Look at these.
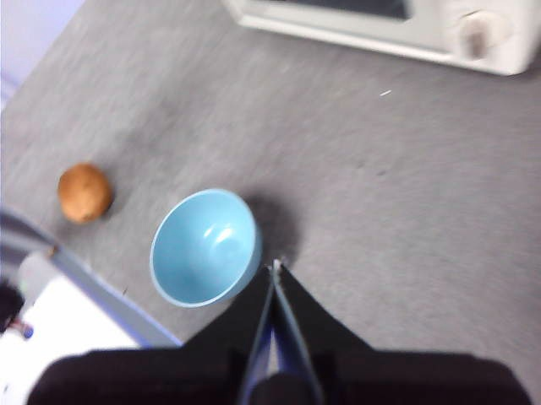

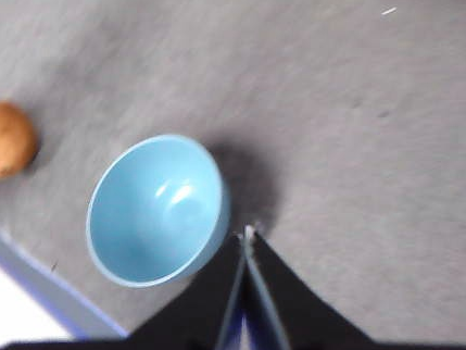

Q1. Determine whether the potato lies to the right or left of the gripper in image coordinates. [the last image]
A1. Left.

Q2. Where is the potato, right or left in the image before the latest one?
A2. Left.

